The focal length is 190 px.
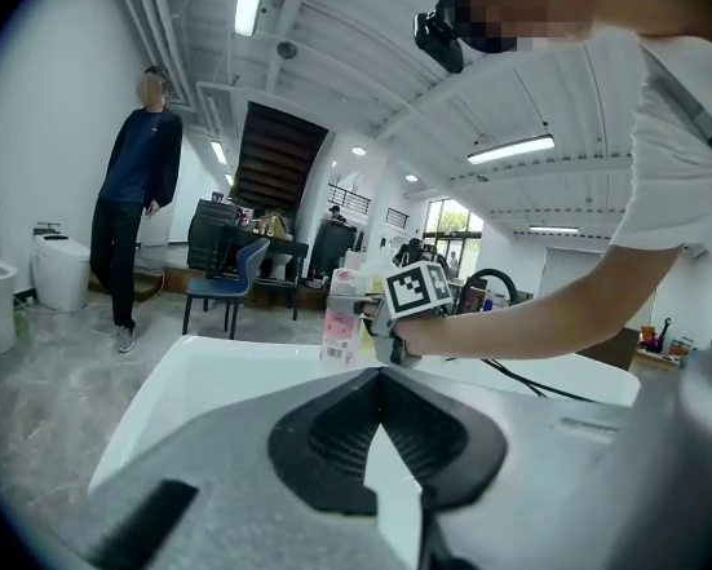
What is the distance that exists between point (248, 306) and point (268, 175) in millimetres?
2707

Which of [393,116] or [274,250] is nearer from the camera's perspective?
[274,250]

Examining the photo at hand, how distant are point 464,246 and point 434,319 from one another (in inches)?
230.90

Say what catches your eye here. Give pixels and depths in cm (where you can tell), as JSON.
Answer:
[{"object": "person", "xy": [136, 193]}, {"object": "bottle", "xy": [340, 325], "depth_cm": 35.6}]

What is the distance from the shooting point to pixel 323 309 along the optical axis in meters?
2.762

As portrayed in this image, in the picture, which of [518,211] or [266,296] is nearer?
[266,296]

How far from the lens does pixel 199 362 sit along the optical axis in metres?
0.284

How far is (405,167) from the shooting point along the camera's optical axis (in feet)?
10.053

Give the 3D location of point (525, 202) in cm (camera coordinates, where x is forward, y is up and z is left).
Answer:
(316.4, 180.1, -370.5)

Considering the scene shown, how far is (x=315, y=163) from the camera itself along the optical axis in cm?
318.9

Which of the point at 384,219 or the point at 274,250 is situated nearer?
the point at 274,250

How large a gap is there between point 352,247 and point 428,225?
11.589ft

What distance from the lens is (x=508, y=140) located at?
5.890 feet

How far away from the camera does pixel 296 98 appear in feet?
6.665

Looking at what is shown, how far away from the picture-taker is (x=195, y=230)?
2.009m

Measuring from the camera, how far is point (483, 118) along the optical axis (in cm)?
162.9

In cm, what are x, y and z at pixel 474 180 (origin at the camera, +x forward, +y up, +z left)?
(299.2, 197.8, -222.8)

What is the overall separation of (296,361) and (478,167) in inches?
155.23
